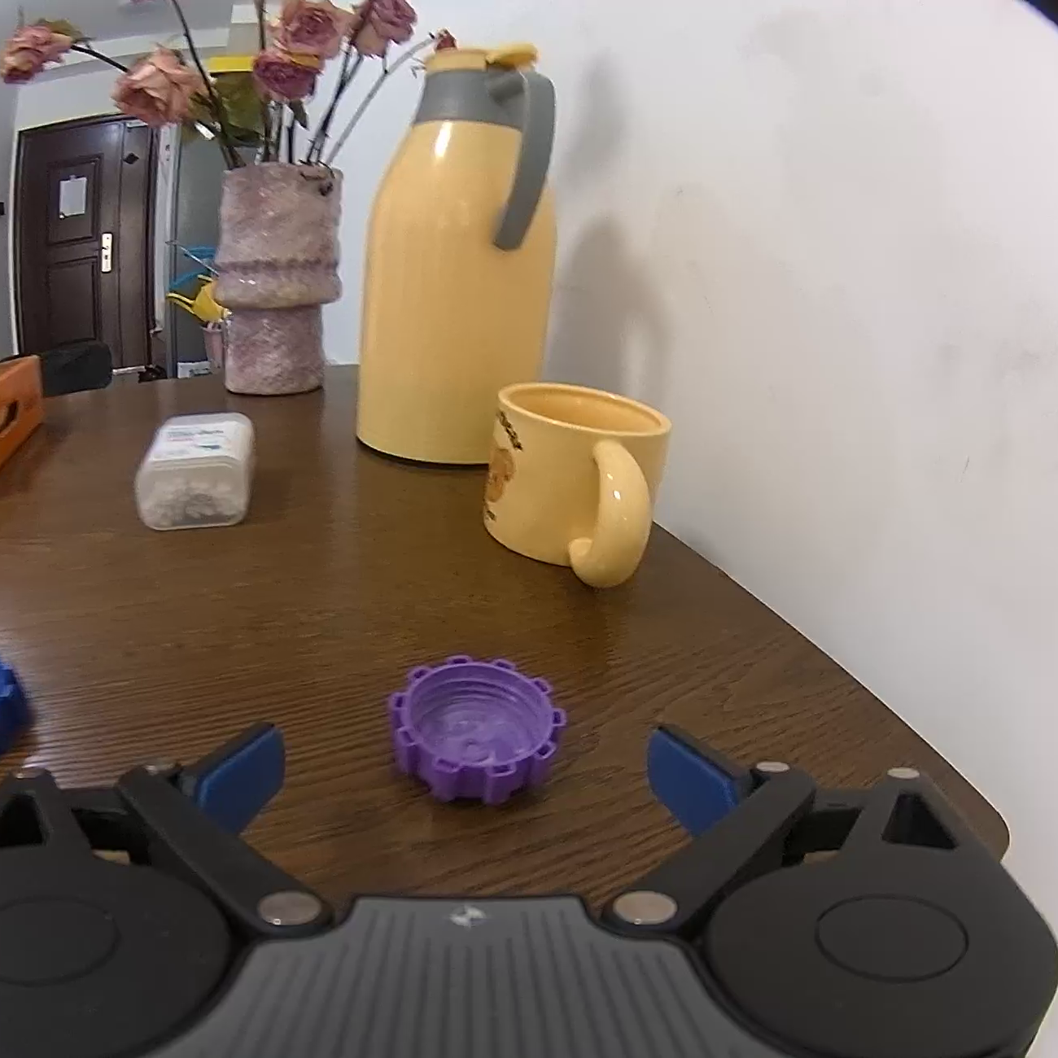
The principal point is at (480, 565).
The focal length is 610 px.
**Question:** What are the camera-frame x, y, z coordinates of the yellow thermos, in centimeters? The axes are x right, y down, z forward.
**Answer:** (-0.7, -20.8, 35.8)

